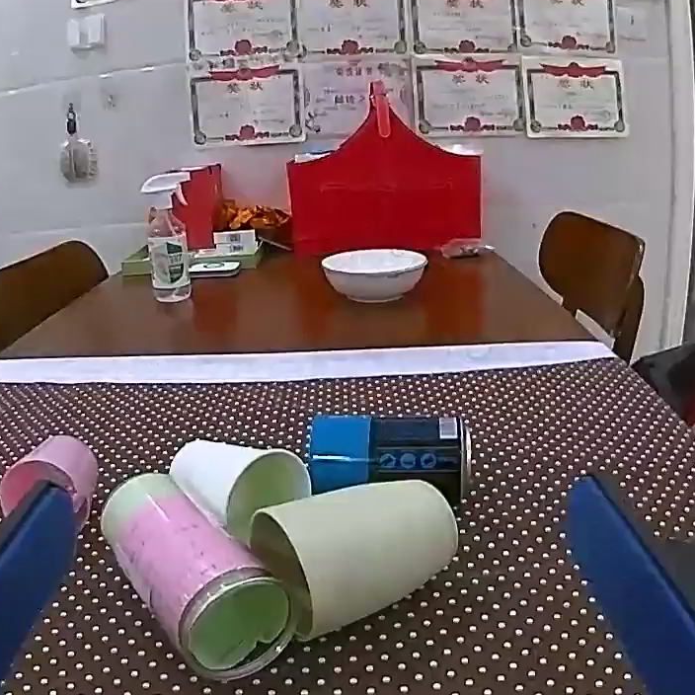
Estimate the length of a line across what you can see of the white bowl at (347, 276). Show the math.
Actual size ≈ 15.2 cm
Edges: (325, 275), (422, 275)
Apparent size = 422 − 325 = 97 px
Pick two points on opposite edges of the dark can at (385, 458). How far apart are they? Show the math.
Actual size ≈ 11.4 cm
Edges: (308, 458), (471, 460)
Apparent size = √((471 − 308)² + (460 − 458)²) = 163 px
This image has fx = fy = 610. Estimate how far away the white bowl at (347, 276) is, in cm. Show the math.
Depth = focal length × actual size / apparent size = 610 × 15.2 / 97 = 95.6 cm
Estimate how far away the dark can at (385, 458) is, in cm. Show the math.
Depth = focal length × actual size / apparent size = 610 × 11.4 / 163 = 42.7 cm
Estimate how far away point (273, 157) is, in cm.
146.9
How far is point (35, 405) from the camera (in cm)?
63.1
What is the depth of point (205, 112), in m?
1.44
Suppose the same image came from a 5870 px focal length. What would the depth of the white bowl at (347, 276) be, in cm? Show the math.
Depth = focal length × actual size / apparent size = 5870 × 15.2 / 97 = 919.8 cm
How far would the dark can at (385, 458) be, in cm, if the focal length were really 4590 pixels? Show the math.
Depth = focal length × actual size / apparent size = 4590 × 11.4 / 163 = 321.0 cm
